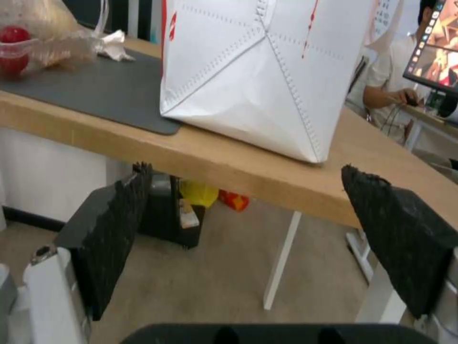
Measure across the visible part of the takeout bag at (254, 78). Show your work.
Physical size ≈ 21.5 cm
Edges: (162, 76), (349, 81)
Size in the image = sqrt((349 - 162)^2 + (81 - 76)^2) = 187 px
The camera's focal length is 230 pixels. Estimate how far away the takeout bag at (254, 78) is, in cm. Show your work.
Distance = focal length * physical size / size in the image = 230 * 21.5 / 187 = 26.4 cm
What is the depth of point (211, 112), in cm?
27.1
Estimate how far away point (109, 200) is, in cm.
8.9
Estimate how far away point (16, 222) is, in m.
1.153
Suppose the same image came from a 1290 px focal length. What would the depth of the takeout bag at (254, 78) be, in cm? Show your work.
Distance = focal length * physical size / size in the image = 1290 * 21.5 / 187 = 148.3 cm
